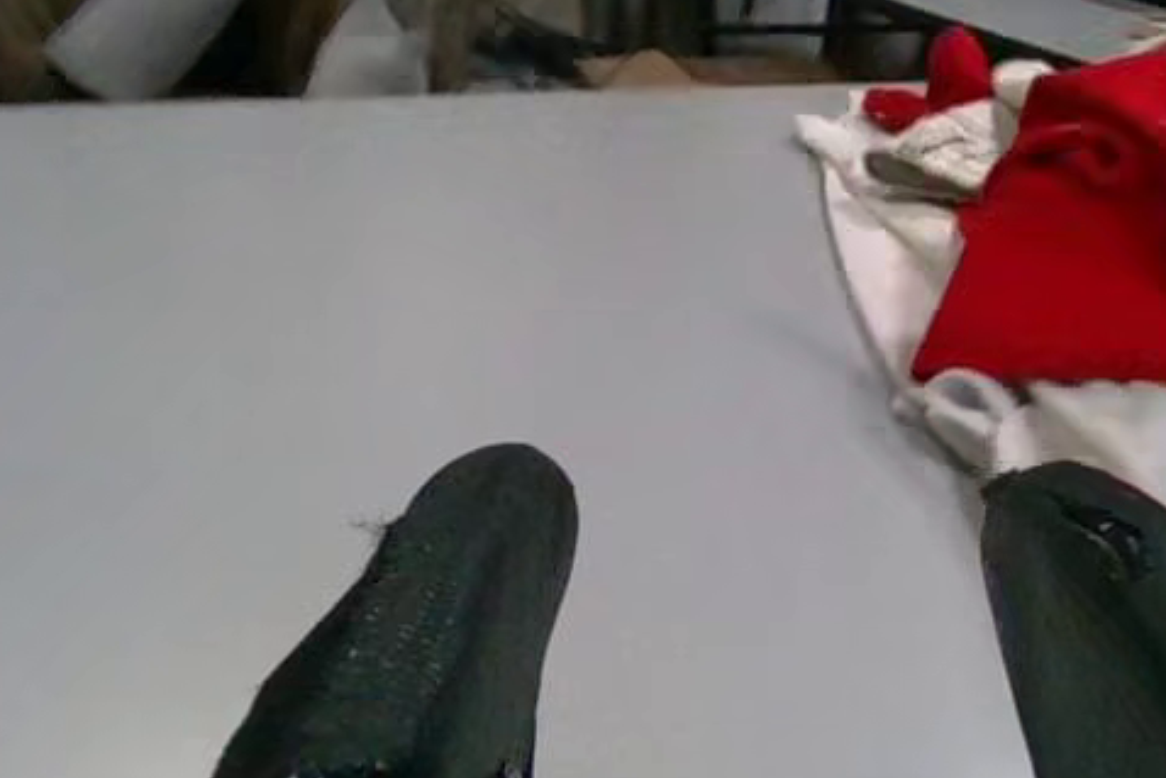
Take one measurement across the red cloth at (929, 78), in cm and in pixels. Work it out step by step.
Physical span ~ 7.4 cm
Edges: (863, 104), (986, 56)
Span in the image = sqrt((986 - 863)**2 + (104 - 56)**2) = 132 px
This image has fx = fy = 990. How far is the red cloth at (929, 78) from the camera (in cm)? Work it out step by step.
Distance = focal length * physical span / span in the image = 990 * 7.4 / 132 = 55.5 cm
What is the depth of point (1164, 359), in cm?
26.1
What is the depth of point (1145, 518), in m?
0.078
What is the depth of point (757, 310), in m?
0.388
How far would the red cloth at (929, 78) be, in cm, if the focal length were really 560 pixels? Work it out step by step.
Distance = focal length * physical span / span in the image = 560 * 7.4 / 132 = 31.4 cm
